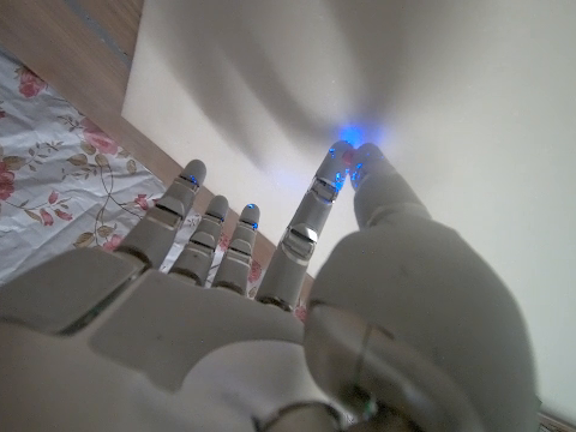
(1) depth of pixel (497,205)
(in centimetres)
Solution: approx. 14 centimetres
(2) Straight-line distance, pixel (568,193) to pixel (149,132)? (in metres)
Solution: approx. 0.31 metres
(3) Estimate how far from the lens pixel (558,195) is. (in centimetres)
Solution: approx. 12 centimetres
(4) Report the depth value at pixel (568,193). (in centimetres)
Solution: approx. 12 centimetres
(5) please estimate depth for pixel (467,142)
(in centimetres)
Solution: approx. 12 centimetres
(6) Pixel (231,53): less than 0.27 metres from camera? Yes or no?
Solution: yes
